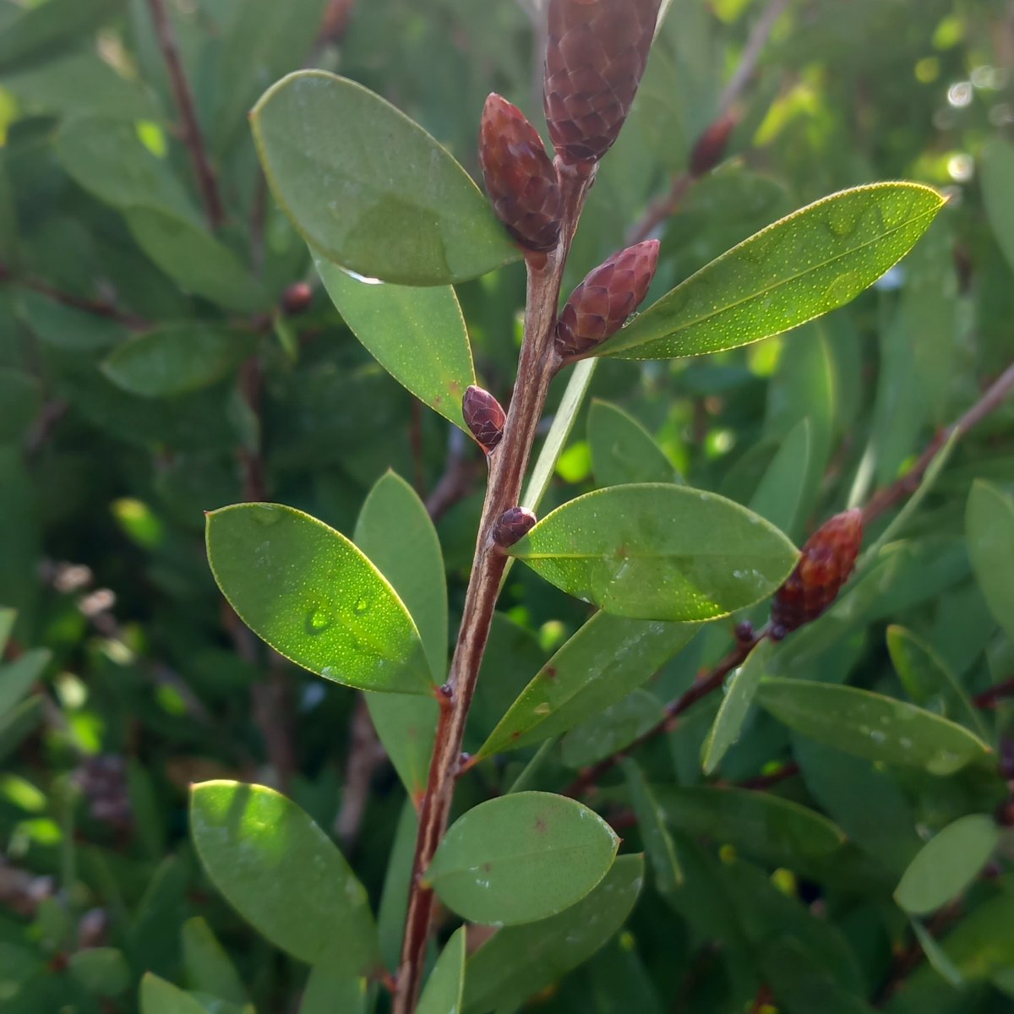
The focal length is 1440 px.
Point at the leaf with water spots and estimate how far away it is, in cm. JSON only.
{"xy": [785, 274], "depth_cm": 17.1}
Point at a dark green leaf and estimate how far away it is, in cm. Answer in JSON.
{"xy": [373, 184], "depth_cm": 15.4}
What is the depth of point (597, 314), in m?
0.172
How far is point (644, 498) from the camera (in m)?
0.170
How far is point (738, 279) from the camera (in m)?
0.172
